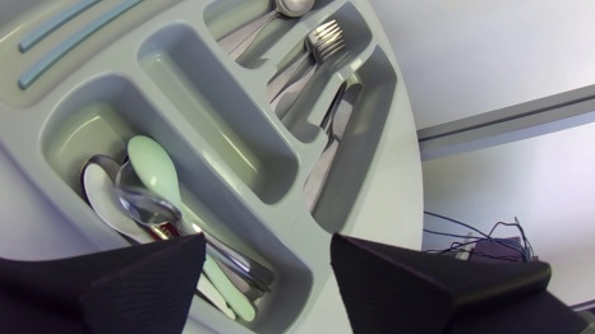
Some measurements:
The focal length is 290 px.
Operator: I'm trying to tell which is farther from the camera, pixel <210, 182> or pixel <437, 131>.
Robot: Pixel <437, 131>.
Operator: Estimate depth: pixel <261, 26>. Give it in cm.
Robot: 25 centimetres.
Operator: the depth at pixel <164, 200>? Give it in cm.
Robot: 14 centimetres.
Operator: From the camera's viewpoint, is pixel <418, 0> closer in than pixel <243, 273>?
Robot: Nope.
Operator: Compute the norm of the vector from pixel <164, 200> to pixel <243, 273>. Give it in cm.
Robot: 8 centimetres.
Operator: Distance of pixel <478, 159> from the lens? Give it in cm.
Robot: 81 centimetres.
Operator: How much distance lies between pixel <261, 26> and pixel <418, 0>, point to point? Give it in cm.
Robot: 50 centimetres.
